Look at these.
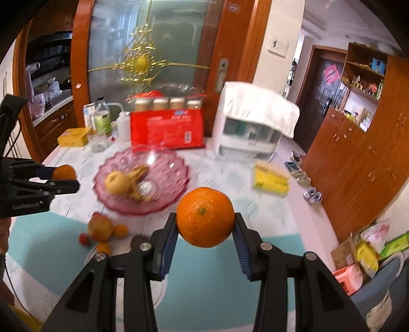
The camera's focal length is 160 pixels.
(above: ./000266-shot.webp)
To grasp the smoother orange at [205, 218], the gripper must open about 4 cm.
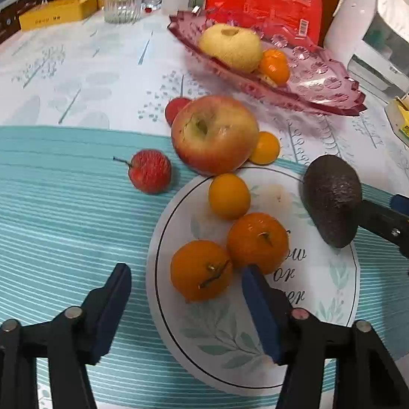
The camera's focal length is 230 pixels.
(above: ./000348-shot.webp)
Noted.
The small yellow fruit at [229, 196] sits 16 cm from the camera.
